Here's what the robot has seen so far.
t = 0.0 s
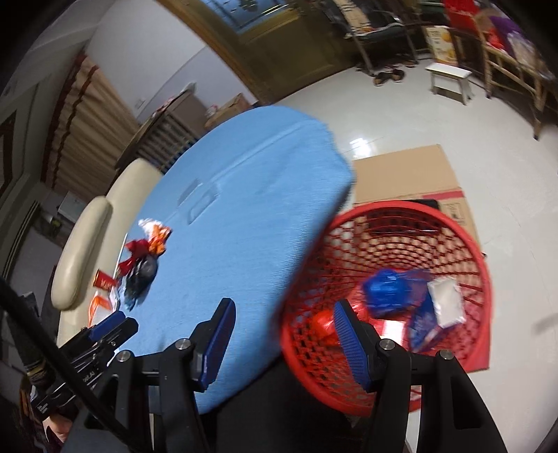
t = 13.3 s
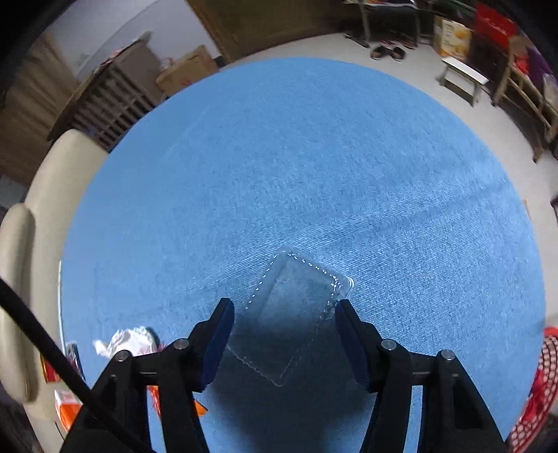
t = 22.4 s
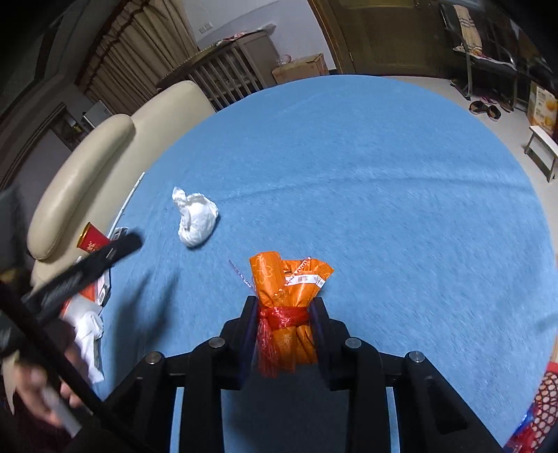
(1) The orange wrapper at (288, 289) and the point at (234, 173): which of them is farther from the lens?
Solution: That would be the point at (234, 173).
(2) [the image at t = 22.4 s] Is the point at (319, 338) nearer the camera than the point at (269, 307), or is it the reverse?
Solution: the point at (319, 338)
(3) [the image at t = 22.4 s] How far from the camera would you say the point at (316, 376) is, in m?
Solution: Roughly 0.128 m.
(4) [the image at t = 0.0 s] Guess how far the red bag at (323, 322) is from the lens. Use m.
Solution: It's about 0.236 m away.
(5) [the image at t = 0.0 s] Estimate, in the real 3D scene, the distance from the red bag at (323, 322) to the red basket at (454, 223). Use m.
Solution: The distance is about 0.188 m.
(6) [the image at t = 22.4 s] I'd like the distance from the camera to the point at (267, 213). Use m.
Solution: Close to 0.224 m.
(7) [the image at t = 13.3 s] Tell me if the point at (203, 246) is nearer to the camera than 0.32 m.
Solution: Yes
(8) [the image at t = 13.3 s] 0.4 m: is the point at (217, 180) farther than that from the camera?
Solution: No
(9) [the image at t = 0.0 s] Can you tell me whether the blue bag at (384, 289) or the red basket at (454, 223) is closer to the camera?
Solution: It looks like the red basket is nearer.
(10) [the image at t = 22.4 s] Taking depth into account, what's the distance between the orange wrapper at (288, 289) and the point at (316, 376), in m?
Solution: My estimate is 0.071 m.
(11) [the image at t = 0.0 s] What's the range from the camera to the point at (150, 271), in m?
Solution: Maybe 0.372 m.
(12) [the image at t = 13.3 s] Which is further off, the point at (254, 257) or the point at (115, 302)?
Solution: The point at (115, 302) is deeper.
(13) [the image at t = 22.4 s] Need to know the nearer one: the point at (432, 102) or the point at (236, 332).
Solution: The point at (236, 332) is nearer the lens.
